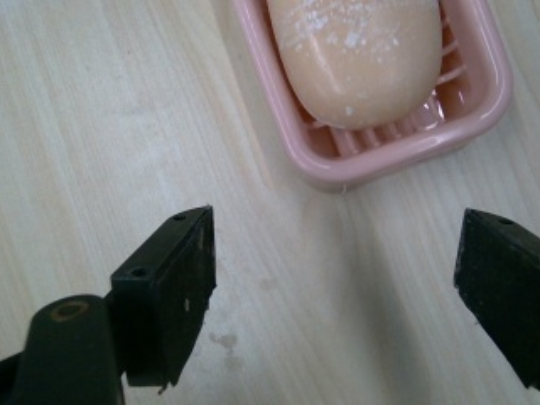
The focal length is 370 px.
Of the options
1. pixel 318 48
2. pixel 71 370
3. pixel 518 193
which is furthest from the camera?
pixel 518 193

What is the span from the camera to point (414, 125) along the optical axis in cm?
14.0

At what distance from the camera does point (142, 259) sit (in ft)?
0.243

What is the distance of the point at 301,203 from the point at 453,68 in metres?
0.082

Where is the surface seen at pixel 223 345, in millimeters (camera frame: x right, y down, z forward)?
(-21, 64, 167)

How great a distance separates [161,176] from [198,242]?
0.092m

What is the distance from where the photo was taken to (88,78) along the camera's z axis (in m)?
0.179

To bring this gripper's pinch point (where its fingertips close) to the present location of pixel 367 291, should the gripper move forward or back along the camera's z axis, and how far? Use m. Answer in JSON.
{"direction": "forward", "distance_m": 0.046}

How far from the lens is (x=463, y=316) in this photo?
150mm

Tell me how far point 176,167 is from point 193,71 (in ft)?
0.147

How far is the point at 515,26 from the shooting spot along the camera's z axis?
0.149 metres

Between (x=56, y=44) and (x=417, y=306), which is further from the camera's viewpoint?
(x=56, y=44)

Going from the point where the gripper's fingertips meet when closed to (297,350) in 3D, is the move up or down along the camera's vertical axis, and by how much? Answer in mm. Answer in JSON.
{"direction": "down", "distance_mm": 57}

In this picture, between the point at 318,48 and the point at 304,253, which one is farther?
the point at 304,253

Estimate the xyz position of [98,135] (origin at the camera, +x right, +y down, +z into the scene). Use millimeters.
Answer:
(-80, -31, 178)

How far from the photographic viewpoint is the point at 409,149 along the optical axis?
0.410ft

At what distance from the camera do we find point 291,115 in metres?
0.132

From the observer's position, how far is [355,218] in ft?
0.519

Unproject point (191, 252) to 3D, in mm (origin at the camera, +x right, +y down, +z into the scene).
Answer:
(-18, 11, 85)

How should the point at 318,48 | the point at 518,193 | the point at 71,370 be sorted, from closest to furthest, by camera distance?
1. the point at 71,370
2. the point at 318,48
3. the point at 518,193

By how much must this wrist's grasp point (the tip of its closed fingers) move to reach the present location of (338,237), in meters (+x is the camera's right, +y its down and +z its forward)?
(0.012, 0.007, 0.048)

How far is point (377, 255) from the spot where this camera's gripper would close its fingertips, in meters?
0.056

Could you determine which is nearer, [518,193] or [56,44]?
[518,193]

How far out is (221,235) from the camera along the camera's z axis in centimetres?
16.8

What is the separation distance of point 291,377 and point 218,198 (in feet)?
0.283

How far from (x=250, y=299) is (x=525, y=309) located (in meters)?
0.115

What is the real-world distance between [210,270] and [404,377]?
0.109m
